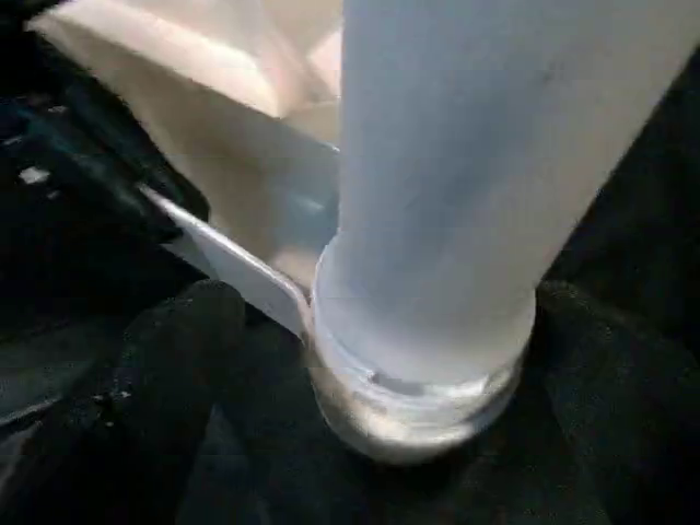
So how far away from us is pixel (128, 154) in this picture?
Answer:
About 16.3 cm
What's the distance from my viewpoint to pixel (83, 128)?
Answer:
About 15.9 cm
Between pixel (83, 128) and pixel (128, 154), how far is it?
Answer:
About 1.8 cm
